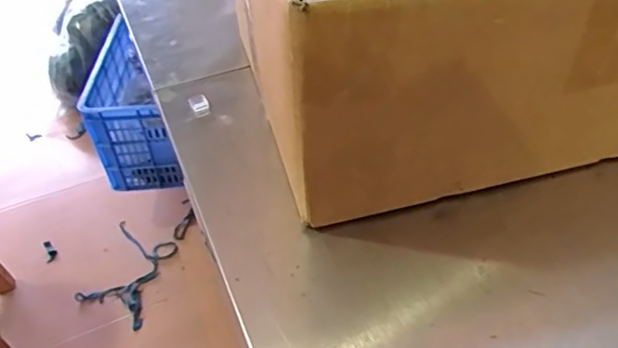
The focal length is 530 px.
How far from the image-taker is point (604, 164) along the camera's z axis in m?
0.495

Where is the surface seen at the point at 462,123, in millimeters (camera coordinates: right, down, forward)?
(119, -39, 406)

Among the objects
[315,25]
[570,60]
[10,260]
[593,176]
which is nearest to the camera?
[315,25]

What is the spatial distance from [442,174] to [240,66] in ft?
0.965

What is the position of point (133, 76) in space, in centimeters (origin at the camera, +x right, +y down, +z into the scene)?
(-51.7, -28.9, 157.7)

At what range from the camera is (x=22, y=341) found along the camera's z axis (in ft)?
4.402

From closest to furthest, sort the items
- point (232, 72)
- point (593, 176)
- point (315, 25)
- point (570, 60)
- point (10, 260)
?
point (315, 25) < point (570, 60) < point (593, 176) < point (232, 72) < point (10, 260)

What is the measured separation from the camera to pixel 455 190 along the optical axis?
45.9 cm

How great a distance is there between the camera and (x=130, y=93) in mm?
1523

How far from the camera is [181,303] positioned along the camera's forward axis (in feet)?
4.518

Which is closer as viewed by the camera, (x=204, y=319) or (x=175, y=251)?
(x=204, y=319)

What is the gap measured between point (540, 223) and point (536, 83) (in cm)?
12.3

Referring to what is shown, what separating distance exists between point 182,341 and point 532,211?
1050 mm

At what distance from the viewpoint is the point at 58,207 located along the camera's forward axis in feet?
5.475

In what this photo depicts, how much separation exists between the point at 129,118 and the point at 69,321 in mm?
529

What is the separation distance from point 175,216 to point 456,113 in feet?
4.260

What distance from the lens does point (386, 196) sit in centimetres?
44.3

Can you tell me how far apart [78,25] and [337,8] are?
1.776 m

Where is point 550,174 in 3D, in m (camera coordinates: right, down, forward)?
(0.223, 0.000, 0.485)

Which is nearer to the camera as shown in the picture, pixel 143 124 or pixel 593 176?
pixel 593 176

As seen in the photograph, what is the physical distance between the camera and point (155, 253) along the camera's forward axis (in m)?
1.521

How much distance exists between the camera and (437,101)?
38.3cm
